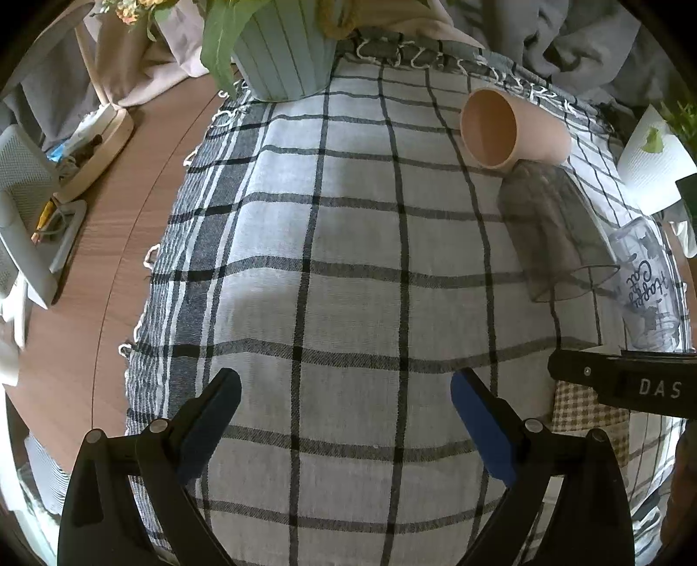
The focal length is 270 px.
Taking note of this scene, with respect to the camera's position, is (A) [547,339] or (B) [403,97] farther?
(B) [403,97]

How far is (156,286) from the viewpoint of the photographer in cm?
16.5

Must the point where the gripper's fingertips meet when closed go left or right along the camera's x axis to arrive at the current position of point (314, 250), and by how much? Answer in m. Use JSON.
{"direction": "left", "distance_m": 0.020}

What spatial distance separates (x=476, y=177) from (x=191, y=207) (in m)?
0.24

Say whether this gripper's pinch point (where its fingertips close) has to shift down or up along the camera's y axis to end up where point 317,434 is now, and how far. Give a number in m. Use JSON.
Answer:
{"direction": "down", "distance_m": 0.043}

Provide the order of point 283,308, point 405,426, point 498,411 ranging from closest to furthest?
point 498,411 < point 405,426 < point 283,308

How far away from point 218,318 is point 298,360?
5.8cm

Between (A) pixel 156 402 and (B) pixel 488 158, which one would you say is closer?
(A) pixel 156 402

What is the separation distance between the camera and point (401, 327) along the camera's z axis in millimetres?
154

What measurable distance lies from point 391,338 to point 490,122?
214 millimetres

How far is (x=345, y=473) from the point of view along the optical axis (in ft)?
0.42

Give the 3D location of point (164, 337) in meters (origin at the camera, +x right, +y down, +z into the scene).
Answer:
(-0.124, 0.029, 0.152)

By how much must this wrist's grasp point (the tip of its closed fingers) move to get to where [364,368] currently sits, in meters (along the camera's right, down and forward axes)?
(0.011, 0.007, 0.016)

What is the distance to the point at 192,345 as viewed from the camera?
0.492 feet

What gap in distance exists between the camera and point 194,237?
17.4cm

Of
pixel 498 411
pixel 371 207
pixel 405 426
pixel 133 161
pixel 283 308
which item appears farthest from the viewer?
pixel 133 161

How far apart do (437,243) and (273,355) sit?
12.7 centimetres

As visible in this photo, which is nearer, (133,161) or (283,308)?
(283,308)

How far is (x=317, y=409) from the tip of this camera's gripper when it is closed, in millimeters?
34

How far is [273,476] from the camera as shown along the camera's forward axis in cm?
12.6

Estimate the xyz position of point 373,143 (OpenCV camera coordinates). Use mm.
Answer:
(24, -129, 201)

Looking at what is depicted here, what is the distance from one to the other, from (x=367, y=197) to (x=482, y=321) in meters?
0.12

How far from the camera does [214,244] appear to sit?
171 mm

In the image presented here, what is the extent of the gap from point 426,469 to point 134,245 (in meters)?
0.28

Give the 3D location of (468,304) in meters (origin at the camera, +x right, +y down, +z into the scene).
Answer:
(0.077, 0.006, 0.157)

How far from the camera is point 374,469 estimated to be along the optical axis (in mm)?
128

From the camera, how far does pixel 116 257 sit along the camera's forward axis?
0.18 meters
